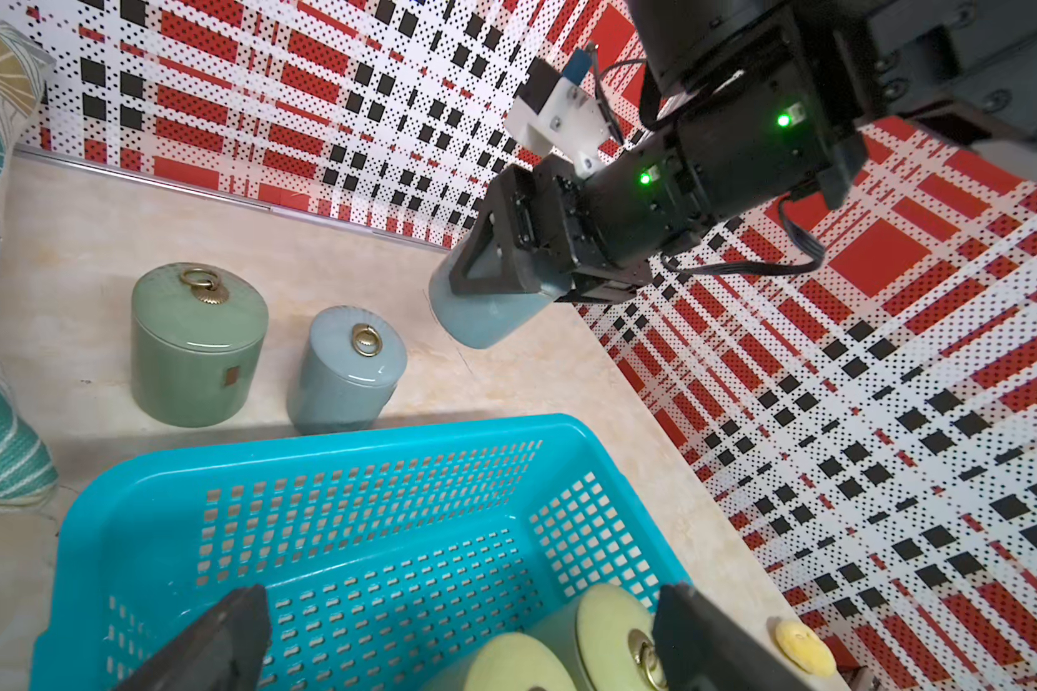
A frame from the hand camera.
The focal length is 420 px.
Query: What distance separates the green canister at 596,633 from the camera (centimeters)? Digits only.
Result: 26.7
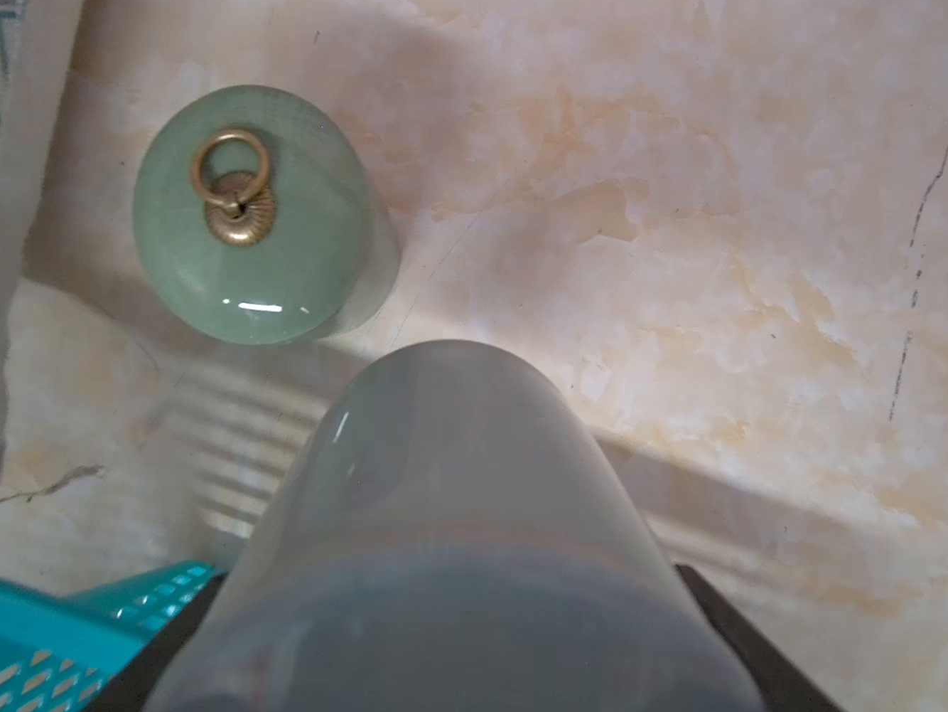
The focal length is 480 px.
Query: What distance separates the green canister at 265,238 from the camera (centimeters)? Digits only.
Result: 15.1
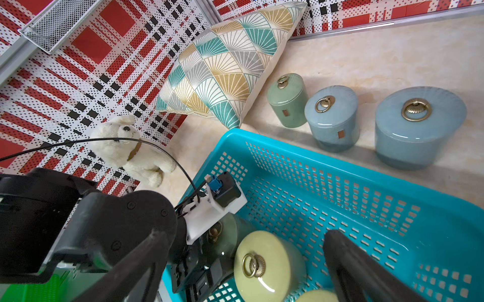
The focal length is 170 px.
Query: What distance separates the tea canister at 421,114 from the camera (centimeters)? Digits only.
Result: 20.0
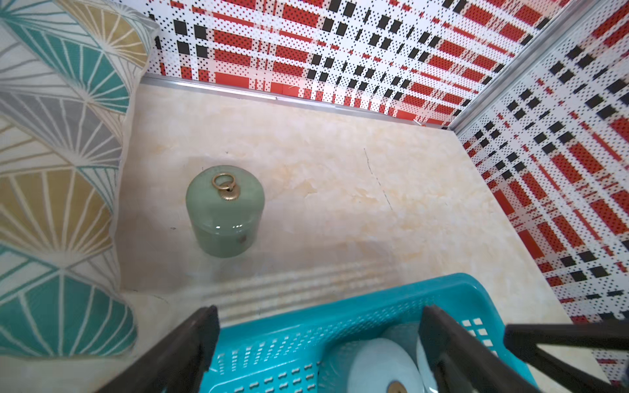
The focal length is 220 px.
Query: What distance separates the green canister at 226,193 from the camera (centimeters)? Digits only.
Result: 23.5
